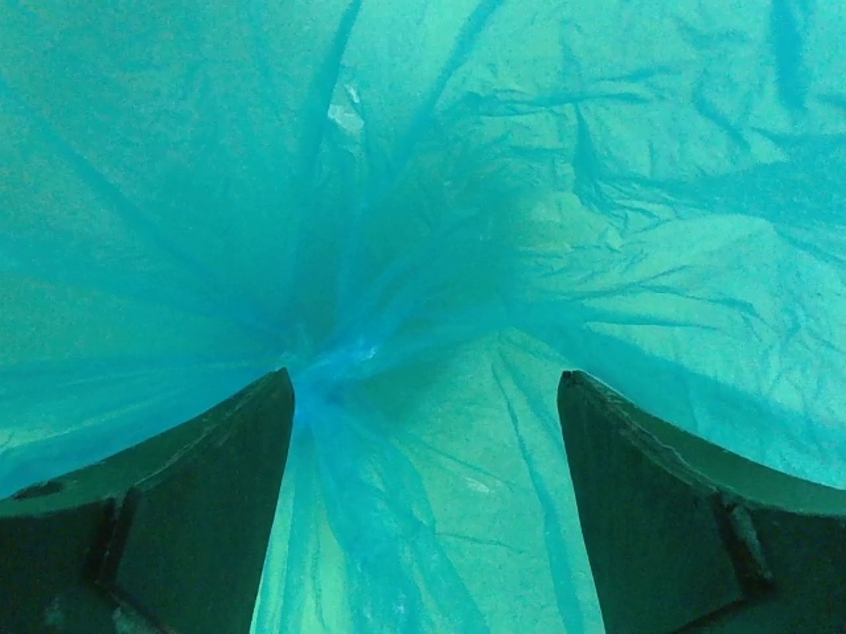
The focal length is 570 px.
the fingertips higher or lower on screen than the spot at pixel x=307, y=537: Higher
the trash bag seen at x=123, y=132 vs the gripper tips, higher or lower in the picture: Higher
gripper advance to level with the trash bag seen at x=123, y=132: 6.2 cm
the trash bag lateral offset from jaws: Left: 8.6 cm
